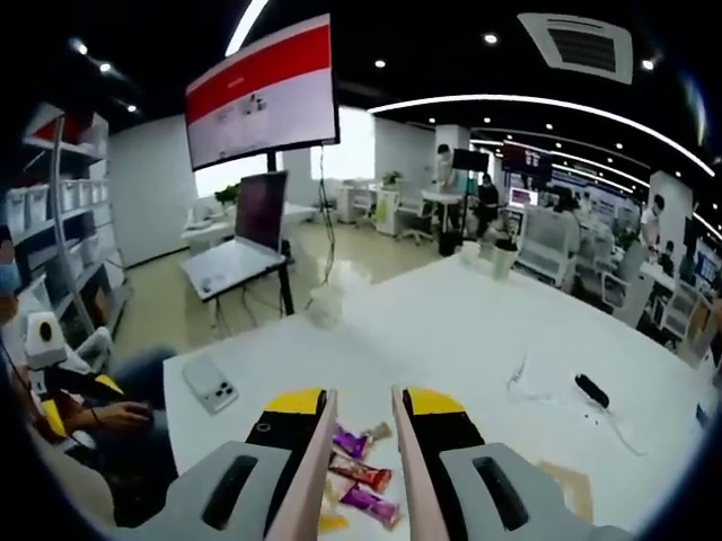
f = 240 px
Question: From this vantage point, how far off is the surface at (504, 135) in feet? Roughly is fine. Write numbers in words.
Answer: Fifteen feet

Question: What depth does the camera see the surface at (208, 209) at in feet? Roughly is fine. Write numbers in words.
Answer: Six feet

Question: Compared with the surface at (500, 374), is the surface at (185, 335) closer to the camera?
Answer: No

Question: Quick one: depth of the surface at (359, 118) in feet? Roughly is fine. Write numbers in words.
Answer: Fifteen feet

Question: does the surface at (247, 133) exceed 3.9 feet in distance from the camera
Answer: No

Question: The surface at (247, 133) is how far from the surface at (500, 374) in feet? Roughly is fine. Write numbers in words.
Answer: Three feet

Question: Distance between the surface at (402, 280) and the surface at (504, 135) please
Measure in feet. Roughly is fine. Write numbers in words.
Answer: Twenty-one feet

